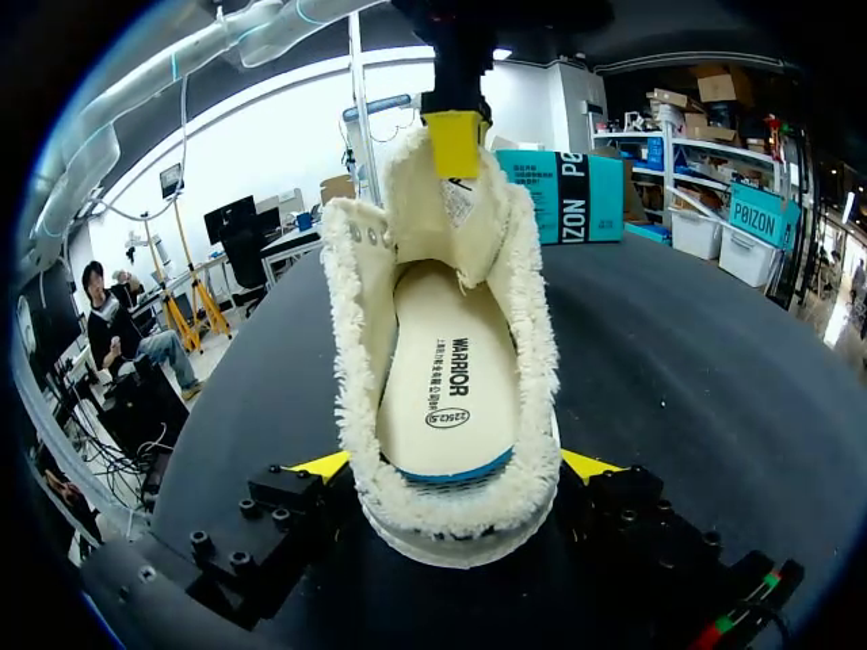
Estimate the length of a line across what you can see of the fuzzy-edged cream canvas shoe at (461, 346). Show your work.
Real size ≈ 7.2 cm
Endpoints: (337, 358), (551, 339)
Size in pixels = √((551 - 337)² + (358 - 339)²) = 215 px
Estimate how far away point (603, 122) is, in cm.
234.1
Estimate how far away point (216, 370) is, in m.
0.20
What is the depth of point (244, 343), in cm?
23.9
